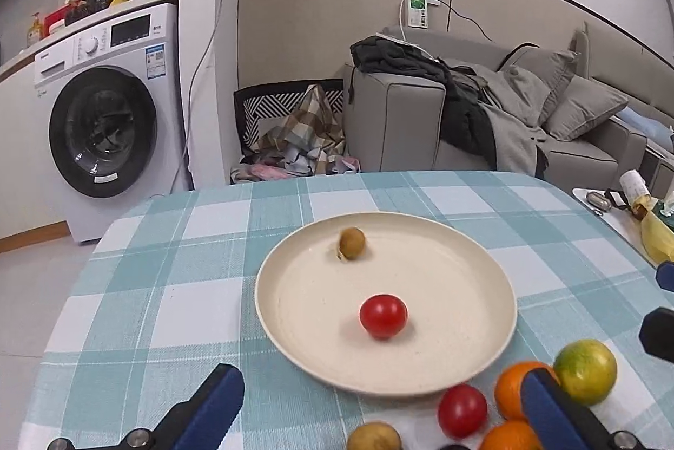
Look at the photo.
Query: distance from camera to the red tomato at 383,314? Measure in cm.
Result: The red tomato at 383,314 sits about 21.4 centimeters away.
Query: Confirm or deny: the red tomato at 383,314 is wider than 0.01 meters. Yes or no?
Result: Yes
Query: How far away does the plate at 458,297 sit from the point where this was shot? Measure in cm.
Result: Estimated at 27.1 centimeters.
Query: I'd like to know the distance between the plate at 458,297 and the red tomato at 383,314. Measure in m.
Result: Around 0.085 meters, point to point.
